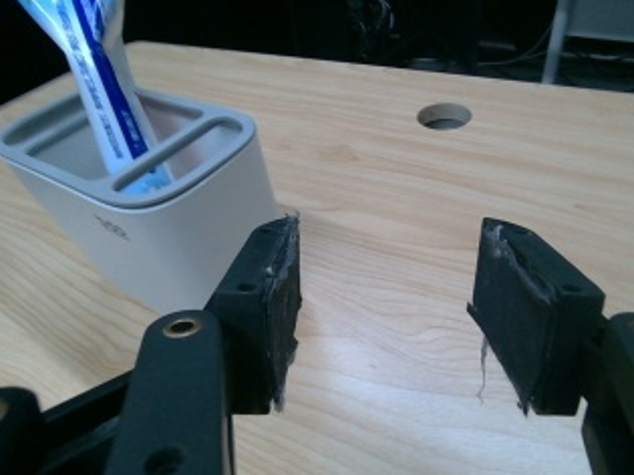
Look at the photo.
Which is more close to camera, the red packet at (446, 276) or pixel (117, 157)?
I don't see a red packet.

